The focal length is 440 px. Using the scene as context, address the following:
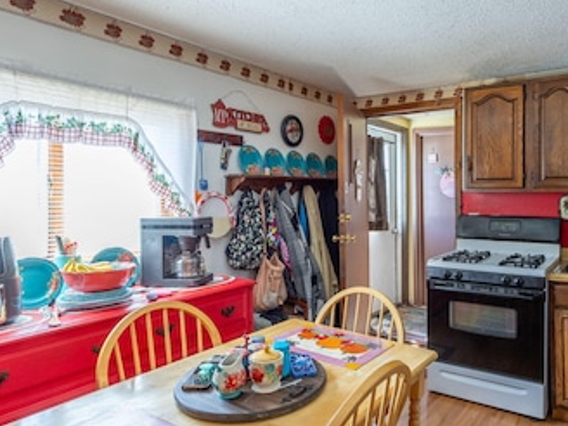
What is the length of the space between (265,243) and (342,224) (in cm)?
60

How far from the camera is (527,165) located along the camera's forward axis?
2580mm

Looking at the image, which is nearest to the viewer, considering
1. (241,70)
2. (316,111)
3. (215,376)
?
(215,376)

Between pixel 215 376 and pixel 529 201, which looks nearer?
pixel 215 376

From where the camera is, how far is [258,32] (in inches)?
94.0

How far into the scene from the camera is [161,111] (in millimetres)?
2586

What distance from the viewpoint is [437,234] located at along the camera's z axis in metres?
4.47

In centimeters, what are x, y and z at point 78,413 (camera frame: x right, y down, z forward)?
(-52, 53, 132)

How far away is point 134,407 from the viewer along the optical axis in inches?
52.1

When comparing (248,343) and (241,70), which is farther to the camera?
(241,70)

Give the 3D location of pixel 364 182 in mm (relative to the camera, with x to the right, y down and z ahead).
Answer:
(672, -243, 3428)

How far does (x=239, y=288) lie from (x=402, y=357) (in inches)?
44.2

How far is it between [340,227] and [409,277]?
1.81 meters

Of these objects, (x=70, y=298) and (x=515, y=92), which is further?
(x=515, y=92)

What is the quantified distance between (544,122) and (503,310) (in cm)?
123

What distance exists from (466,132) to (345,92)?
1141 millimetres

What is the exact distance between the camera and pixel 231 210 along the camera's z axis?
291 cm

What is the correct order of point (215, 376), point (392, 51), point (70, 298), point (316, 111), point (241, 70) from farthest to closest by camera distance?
point (316, 111)
point (241, 70)
point (392, 51)
point (70, 298)
point (215, 376)

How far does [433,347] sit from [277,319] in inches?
42.2

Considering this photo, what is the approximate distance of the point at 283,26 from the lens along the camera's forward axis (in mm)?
2278

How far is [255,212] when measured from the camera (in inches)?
120

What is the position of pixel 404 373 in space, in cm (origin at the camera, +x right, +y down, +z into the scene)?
(32, 42, 110)

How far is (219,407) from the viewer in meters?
1.23
